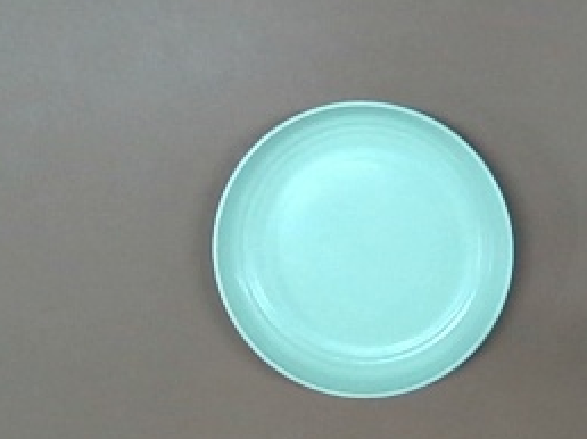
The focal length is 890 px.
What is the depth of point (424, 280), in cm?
60.4
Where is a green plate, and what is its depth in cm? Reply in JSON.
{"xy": [362, 226], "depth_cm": 60.3}
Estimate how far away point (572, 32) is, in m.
0.583
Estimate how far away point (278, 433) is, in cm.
63.0
